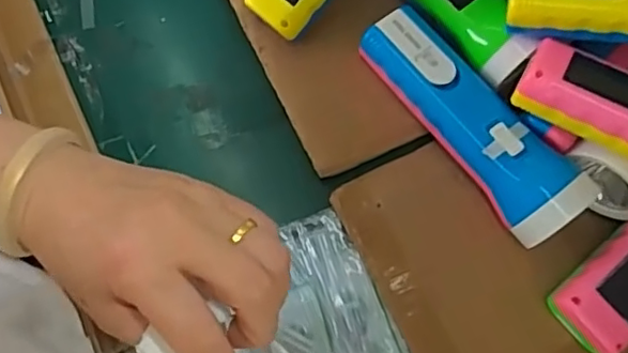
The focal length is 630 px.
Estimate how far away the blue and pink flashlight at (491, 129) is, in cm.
38.8
